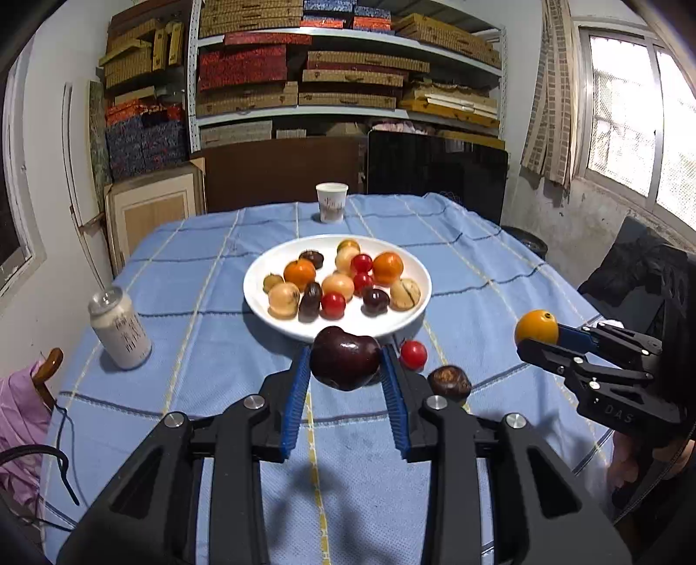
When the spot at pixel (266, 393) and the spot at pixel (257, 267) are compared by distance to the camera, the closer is the spot at pixel (266, 393).
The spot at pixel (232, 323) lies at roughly 329 mm from the camera.
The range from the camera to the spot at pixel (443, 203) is 730 mm.
